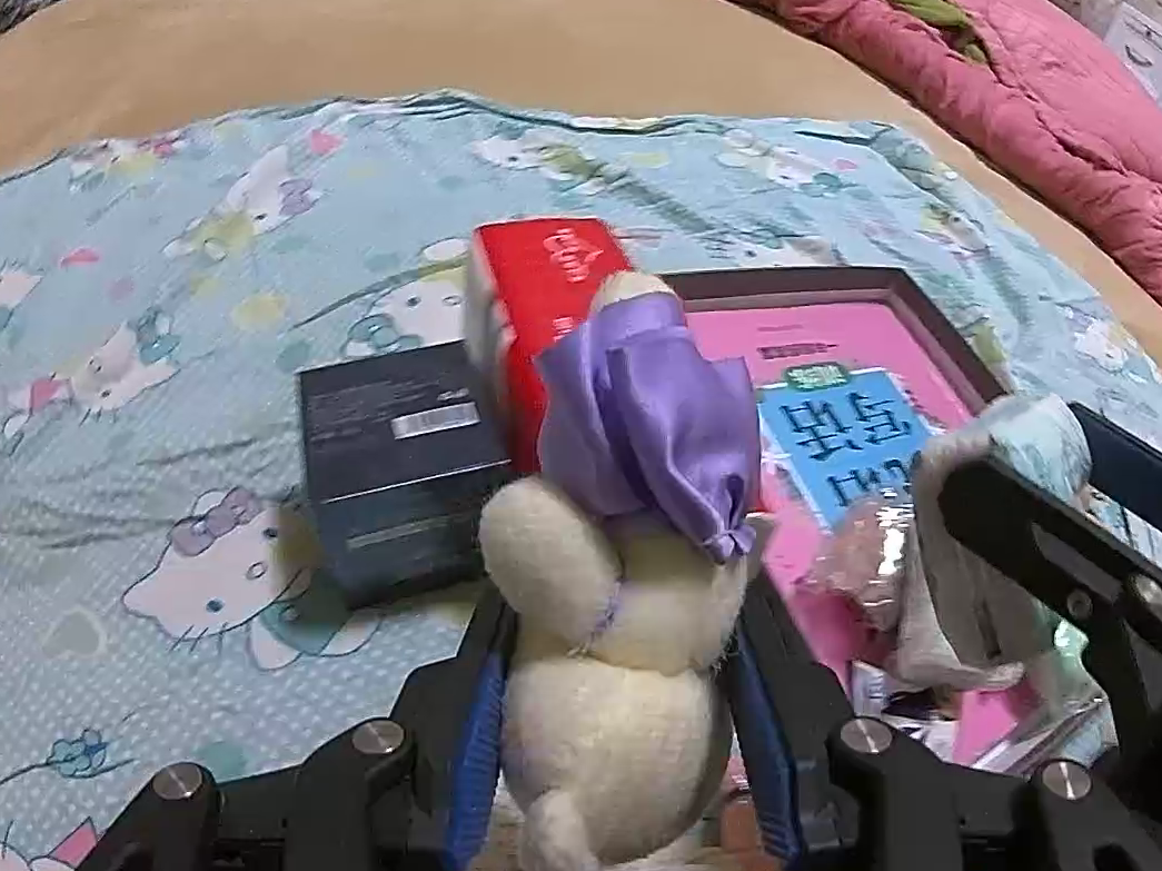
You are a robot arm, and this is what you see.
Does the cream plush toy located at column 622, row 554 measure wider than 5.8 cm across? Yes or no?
no
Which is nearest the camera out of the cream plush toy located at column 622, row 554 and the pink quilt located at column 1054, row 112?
The cream plush toy is the nearer one.
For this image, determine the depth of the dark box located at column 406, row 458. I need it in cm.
It's 23.7 cm away.
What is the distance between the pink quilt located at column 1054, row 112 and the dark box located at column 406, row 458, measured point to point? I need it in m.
That's roughly 0.973 m.
